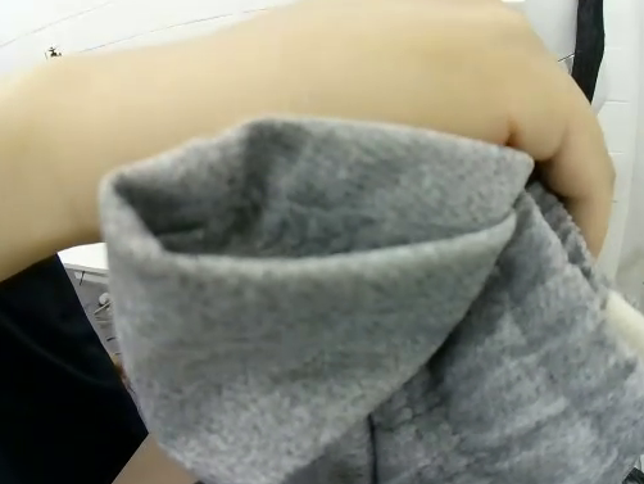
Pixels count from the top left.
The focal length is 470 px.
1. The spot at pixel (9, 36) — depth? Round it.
5 feet
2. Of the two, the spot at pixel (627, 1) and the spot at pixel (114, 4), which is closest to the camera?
The spot at pixel (627, 1)
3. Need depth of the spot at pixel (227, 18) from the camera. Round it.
4 feet
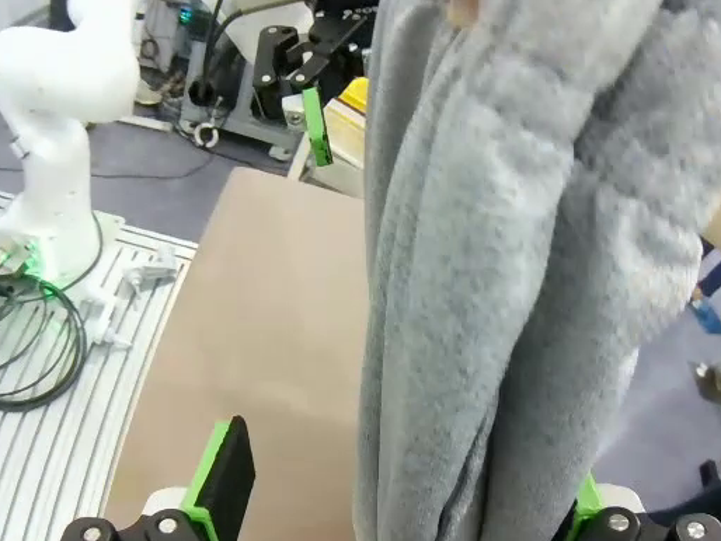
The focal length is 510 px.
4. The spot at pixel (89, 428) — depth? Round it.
2 feet
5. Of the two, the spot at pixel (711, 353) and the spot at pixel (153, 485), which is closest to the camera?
The spot at pixel (153, 485)
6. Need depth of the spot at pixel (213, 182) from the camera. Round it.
7 feet
